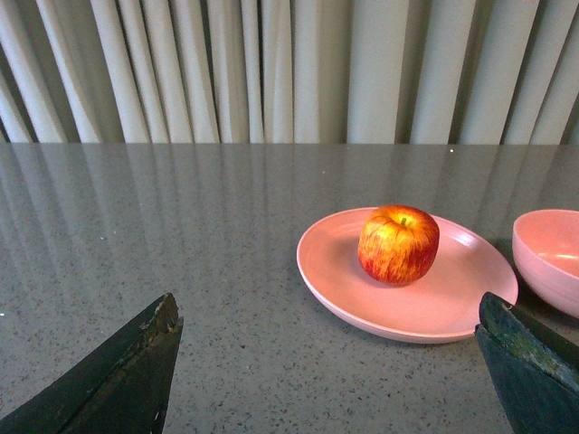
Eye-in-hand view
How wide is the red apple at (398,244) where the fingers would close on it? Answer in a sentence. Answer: The true width of the red apple at (398,244) is 0.066 meters.
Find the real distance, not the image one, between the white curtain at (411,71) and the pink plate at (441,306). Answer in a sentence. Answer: Between the white curtain at (411,71) and the pink plate at (441,306), the distance is 0.517 meters.
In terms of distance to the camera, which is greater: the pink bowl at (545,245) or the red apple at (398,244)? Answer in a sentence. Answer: For the pink bowl at (545,245) versus the red apple at (398,244), the deeper object is the pink bowl.
